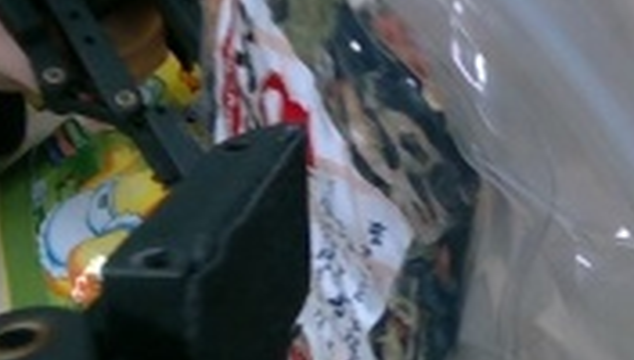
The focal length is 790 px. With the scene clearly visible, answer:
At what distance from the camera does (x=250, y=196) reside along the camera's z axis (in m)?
0.083

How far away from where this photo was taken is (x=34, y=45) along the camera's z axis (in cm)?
26.8

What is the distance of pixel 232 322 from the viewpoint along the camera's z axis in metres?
0.077

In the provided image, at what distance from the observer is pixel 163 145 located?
0.259 metres

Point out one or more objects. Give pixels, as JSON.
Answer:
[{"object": "bag", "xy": [437, 45]}]

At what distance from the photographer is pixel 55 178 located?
1.311 feet

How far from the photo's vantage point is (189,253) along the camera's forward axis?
0.238 feet
